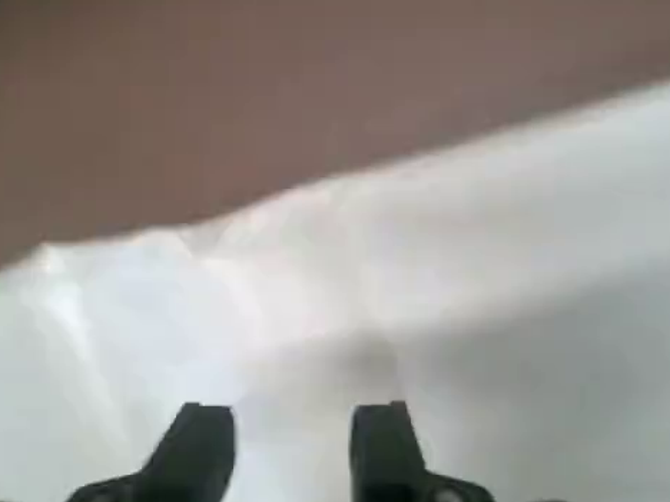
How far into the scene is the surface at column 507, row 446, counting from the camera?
Approximately 23.6 centimeters.

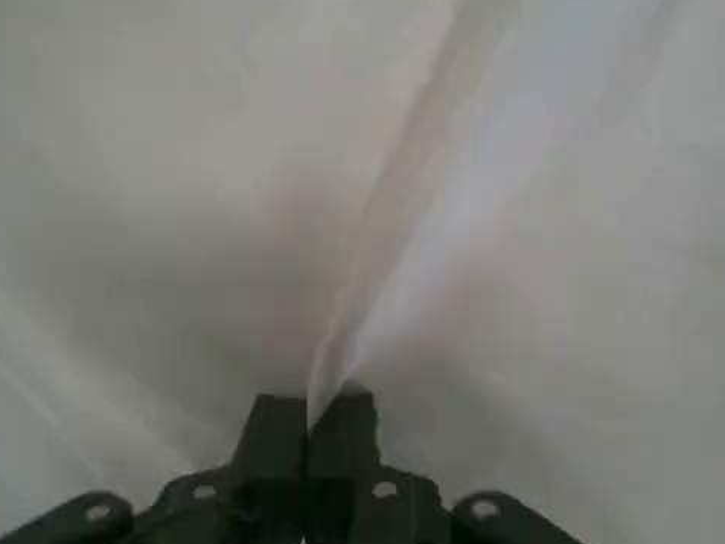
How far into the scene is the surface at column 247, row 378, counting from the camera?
Approximately 17.1 centimeters.

